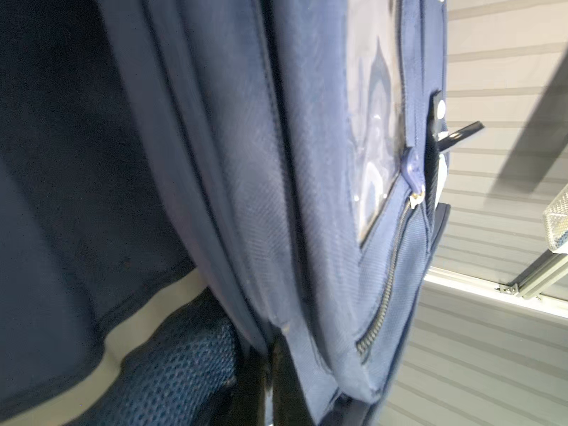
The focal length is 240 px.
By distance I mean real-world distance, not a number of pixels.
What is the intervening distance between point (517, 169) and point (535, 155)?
0.036 m

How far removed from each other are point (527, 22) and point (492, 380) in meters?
0.754

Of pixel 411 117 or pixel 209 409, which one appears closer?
pixel 209 409

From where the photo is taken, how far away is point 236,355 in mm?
85

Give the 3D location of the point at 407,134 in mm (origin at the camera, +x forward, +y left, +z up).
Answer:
(174, -85, 51)

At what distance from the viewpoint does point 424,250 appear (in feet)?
0.678

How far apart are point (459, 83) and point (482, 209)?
0.302 metres

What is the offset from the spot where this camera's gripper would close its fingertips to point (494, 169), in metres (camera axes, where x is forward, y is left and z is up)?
(0.408, -0.419, 0.131)

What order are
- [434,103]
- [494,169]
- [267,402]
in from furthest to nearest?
[494,169] > [434,103] > [267,402]

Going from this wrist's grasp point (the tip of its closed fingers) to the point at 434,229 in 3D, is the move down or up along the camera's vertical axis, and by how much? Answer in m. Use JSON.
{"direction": "up", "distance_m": 0.036}

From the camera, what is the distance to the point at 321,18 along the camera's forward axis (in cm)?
5.5

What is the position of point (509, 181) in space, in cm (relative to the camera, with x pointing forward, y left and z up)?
(51.1, -44.7, 5.9)

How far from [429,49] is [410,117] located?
0.190 feet

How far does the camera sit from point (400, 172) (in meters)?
0.172

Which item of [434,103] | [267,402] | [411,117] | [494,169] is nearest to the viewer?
[267,402]

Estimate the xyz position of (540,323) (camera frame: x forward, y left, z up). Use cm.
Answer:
(70.3, -69.0, -28.0)

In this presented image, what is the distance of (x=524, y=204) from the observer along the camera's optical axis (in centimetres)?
53.5

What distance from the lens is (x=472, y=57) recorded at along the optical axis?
0.383 metres

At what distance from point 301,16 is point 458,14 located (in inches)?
17.32

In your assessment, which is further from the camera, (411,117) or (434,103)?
(434,103)

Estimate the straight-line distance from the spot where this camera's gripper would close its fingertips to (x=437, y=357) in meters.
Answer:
0.834

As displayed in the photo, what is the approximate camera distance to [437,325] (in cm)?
75.9

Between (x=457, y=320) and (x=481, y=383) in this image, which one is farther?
(x=457, y=320)

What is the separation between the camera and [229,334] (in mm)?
82

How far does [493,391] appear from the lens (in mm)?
653

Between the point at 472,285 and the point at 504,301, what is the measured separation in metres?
0.080

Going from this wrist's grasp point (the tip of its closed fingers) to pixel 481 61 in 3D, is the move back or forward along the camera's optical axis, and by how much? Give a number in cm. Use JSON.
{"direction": "forward", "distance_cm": 28.8}
